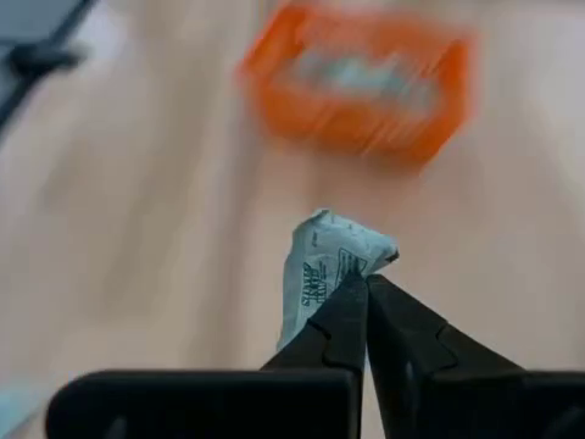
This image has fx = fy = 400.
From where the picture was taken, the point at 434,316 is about 7.6 cm away.
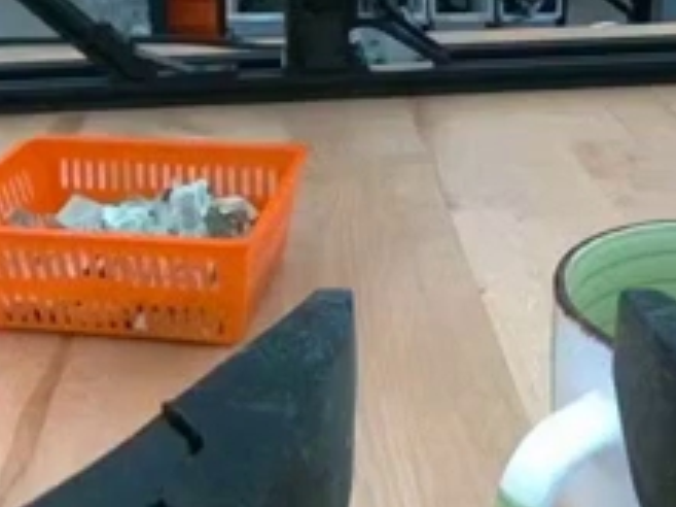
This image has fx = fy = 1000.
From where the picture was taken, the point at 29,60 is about 81.9 cm away.
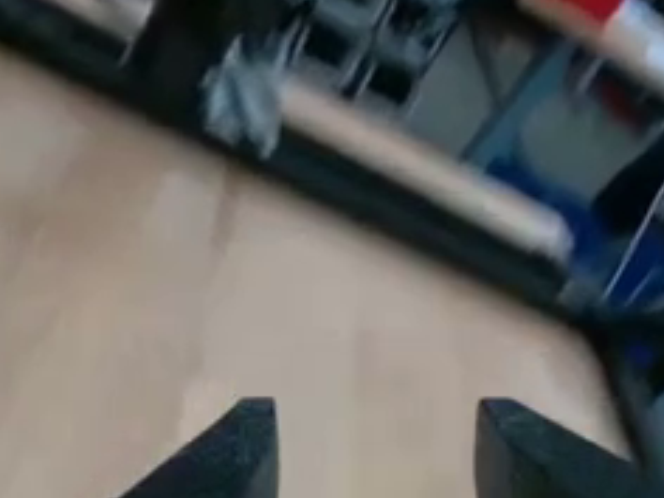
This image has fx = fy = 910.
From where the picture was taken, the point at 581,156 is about 366.6 cm away.
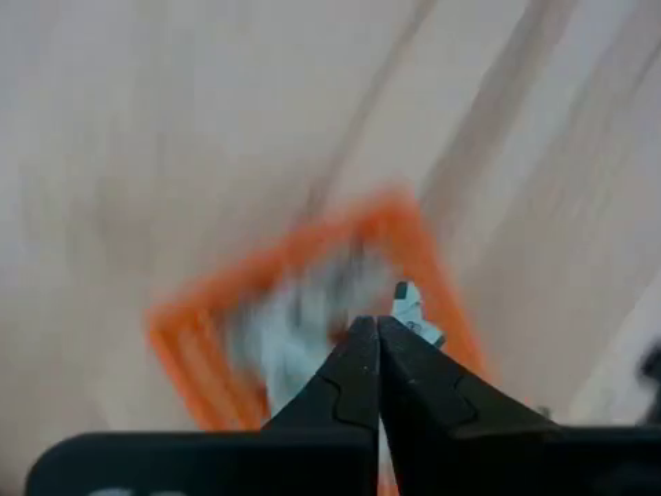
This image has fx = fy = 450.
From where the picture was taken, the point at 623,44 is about 22.8 cm away.
